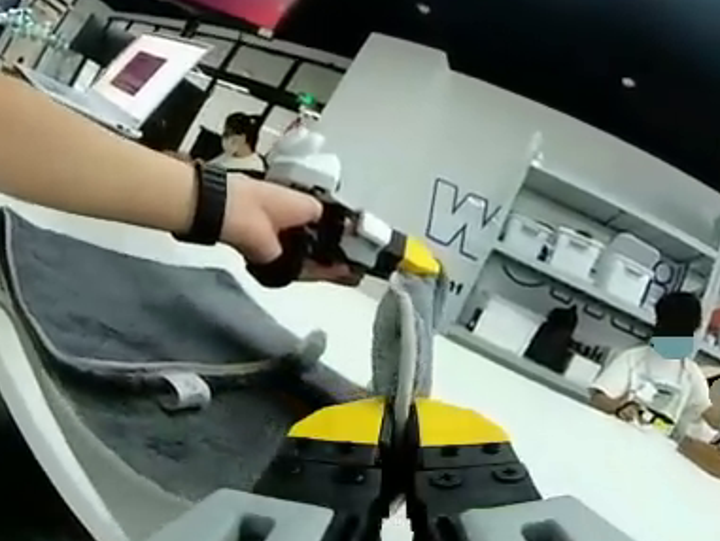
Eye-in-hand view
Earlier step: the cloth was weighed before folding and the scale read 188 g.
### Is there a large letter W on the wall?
Yes

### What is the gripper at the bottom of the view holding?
A grey cloth

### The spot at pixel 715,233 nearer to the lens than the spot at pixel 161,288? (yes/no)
No

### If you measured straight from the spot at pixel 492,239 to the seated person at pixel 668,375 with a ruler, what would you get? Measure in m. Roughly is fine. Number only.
1.3

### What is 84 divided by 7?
12

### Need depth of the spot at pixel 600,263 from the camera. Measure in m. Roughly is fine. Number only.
2.1

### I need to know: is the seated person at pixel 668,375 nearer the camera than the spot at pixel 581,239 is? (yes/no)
Yes

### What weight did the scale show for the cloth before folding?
188 g

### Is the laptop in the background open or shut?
Open

